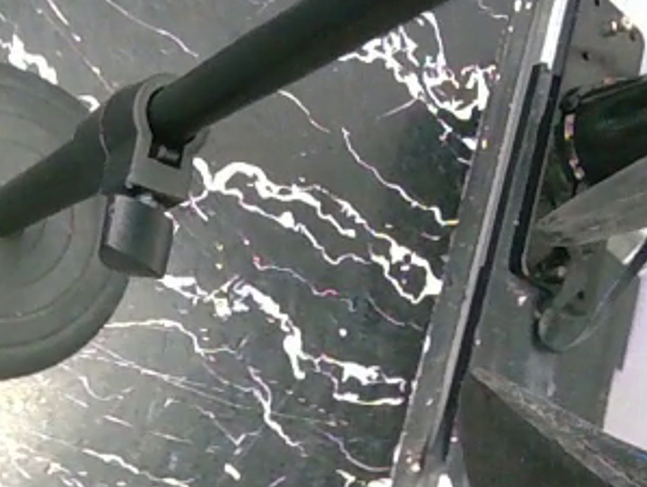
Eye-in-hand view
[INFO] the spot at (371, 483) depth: 40.5 centimeters.
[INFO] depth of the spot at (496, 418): 13.4 centimeters.
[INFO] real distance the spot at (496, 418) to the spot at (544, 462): 1.9 centimeters.
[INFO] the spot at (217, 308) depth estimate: 36.0 centimeters.
